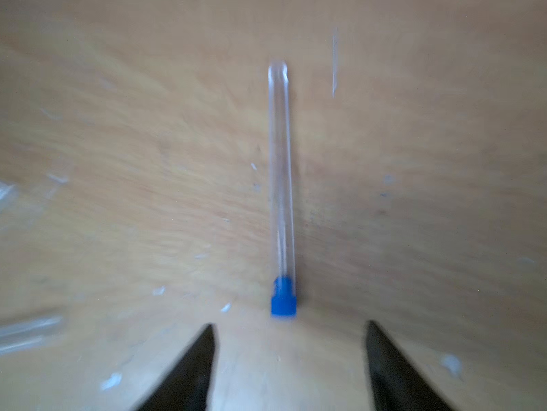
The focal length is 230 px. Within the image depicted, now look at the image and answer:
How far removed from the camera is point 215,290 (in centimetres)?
15.2

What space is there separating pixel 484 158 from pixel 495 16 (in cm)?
10.7

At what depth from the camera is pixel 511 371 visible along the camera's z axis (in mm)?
121

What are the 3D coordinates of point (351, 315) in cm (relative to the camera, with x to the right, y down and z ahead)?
(4.8, 6.2, 13.7)

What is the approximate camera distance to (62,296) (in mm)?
167

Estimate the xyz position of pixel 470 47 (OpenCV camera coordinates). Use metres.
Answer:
(0.143, -0.108, 0.158)

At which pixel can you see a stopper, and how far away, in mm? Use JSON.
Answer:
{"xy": [283, 297], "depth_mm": 139}

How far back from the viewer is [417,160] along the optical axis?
149 mm

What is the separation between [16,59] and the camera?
0.699ft

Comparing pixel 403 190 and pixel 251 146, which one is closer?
pixel 403 190

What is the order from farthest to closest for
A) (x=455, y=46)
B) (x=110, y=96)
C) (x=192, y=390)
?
(x=110, y=96) > (x=455, y=46) > (x=192, y=390)

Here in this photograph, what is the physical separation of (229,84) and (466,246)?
19.4cm

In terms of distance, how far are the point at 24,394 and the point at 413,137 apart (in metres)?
0.30

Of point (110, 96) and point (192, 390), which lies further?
point (110, 96)

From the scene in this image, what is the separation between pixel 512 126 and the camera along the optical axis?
0.14 metres

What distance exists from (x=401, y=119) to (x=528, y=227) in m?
0.10

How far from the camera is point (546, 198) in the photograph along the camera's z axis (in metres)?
0.13

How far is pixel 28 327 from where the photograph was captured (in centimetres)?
16.6
